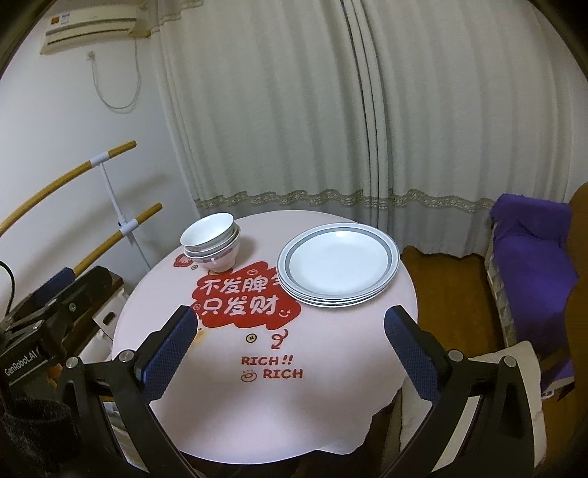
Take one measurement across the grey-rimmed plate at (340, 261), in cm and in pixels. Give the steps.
Actual size: about 19.4 cm
Opposite edges: (277, 262), (398, 262)
Size in the image = 398 - 277 = 121 px
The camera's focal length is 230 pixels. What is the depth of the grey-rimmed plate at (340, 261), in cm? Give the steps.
Distance = focal length * actual size / size in the image = 230 * 19.4 / 121 = 36.9 cm
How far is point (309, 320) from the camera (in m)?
0.307
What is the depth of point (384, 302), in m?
0.302
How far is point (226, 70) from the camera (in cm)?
104.9
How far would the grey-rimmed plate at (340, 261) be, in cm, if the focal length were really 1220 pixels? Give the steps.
Distance = focal length * actual size / size in the image = 1220 * 19.4 / 121 = 195.6 cm
